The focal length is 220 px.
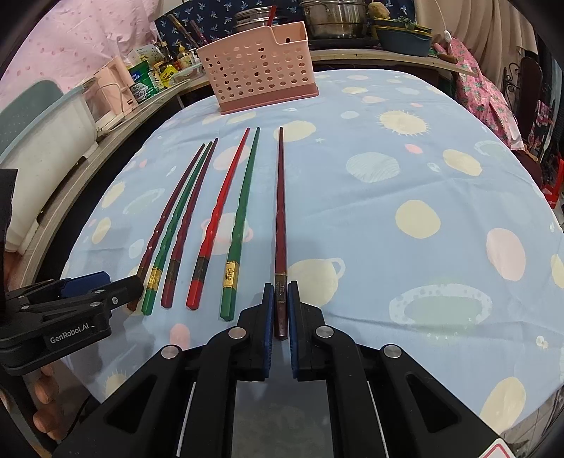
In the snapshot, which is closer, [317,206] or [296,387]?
[296,387]

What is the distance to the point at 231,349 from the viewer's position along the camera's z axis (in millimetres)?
68

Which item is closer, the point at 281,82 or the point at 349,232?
the point at 349,232

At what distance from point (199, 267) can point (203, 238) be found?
0.03 metres

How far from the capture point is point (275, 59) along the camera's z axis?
0.27 m

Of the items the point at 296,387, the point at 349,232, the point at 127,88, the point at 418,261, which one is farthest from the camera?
the point at 127,88

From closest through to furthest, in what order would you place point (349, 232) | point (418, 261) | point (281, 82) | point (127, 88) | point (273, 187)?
point (418, 261)
point (349, 232)
point (273, 187)
point (281, 82)
point (127, 88)

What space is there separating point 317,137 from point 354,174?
0.253ft

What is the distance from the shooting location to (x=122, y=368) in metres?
0.11

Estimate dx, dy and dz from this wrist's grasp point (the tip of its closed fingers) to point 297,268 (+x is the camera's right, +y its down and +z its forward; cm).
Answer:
(0.8, -1.7, 0.9)

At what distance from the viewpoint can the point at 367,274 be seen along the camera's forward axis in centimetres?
12.3

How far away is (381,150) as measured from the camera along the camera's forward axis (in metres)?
0.19

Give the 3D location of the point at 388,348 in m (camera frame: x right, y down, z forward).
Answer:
(0.038, 0.040, 0.065)

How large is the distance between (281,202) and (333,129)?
0.418ft

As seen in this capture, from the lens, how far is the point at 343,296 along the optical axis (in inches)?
4.70

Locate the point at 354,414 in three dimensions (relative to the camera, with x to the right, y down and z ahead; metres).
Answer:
(0.018, 0.046, 0.040)

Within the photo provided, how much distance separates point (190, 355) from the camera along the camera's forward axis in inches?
2.70

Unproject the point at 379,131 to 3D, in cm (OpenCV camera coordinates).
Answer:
(10.9, -12.0, 21.0)

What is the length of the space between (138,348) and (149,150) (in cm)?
37.9

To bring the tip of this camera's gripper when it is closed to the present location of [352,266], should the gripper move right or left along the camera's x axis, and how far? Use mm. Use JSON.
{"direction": "right", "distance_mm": 42}

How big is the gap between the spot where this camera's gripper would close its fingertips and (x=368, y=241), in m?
0.06

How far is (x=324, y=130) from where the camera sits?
231 millimetres

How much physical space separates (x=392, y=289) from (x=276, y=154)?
0.17 meters

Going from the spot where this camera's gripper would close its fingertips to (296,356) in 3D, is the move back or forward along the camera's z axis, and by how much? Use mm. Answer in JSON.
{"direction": "back", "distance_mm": 59}

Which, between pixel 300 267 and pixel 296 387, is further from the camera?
pixel 300 267

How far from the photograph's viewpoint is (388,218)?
0.14m

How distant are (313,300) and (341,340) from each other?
0.169ft
